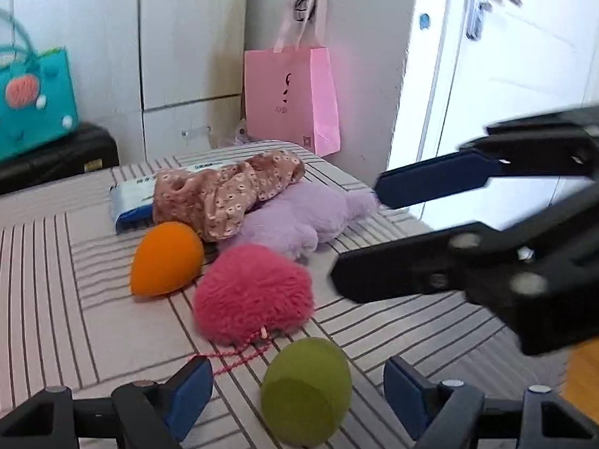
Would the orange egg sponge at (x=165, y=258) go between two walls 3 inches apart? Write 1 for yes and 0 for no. 1
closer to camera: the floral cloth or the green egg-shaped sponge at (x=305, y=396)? green egg-shaped sponge
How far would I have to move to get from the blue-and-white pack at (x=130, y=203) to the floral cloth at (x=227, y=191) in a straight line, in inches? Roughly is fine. 4
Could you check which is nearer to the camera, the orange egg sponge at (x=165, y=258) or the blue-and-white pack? orange egg sponge
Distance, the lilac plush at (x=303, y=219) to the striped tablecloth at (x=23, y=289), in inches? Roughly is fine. 8
